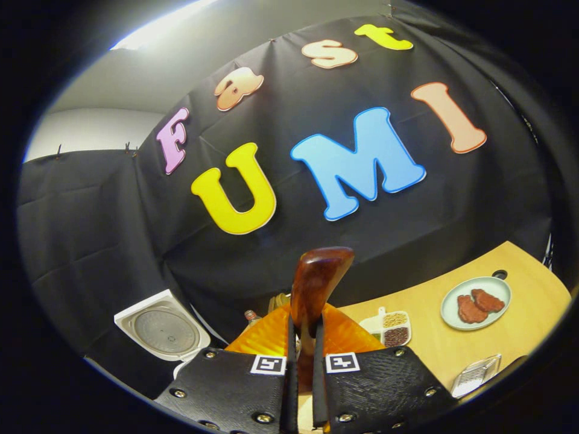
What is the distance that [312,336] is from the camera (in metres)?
0.095

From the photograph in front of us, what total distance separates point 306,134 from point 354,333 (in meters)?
0.628

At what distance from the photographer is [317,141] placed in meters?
0.575

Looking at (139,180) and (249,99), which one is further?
(139,180)

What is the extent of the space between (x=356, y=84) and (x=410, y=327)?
2.825 ft

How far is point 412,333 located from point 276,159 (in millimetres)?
732

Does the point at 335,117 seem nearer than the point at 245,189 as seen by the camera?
Yes

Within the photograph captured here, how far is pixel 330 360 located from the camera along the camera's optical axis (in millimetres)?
59

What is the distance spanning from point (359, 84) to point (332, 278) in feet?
2.313

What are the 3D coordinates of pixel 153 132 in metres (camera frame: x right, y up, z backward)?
(-0.813, 0.563, -0.827)

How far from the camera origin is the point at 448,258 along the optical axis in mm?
467

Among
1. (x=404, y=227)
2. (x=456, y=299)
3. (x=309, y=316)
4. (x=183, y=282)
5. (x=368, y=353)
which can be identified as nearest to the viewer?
(x=368, y=353)

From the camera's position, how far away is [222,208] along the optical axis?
734 millimetres

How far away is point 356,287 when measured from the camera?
0.609 meters

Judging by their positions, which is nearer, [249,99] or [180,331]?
[180,331]

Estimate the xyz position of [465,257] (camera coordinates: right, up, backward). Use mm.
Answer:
(588, -152, -436)

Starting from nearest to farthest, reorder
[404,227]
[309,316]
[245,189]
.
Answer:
[309,316]
[404,227]
[245,189]

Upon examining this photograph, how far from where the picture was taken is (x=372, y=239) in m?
0.567

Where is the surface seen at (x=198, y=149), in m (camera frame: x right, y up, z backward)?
(-0.404, 0.332, -0.740)

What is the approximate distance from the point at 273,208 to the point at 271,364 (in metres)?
0.618

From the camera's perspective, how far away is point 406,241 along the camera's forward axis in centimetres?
52.5

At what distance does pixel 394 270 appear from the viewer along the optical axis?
55.2 centimetres
